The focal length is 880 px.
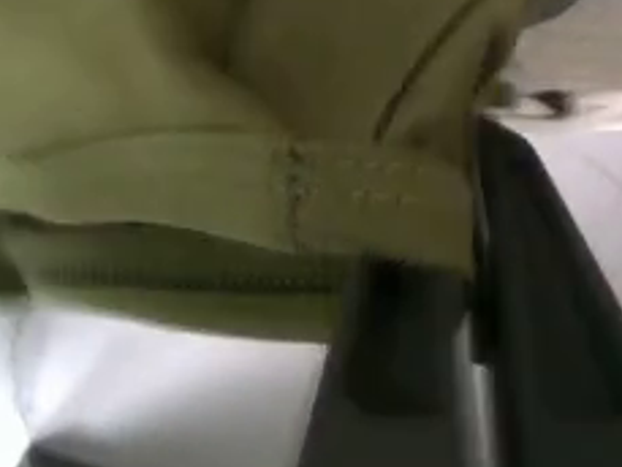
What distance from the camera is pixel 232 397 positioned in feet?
2.39

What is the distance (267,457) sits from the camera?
2.480 feet

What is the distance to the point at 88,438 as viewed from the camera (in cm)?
68.7

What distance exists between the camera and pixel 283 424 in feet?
2.46

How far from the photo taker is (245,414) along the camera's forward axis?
29.03 inches

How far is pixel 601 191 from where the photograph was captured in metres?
0.83

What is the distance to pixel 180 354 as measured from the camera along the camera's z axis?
700 millimetres

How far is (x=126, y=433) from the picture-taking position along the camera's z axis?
699 mm

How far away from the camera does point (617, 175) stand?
831 millimetres
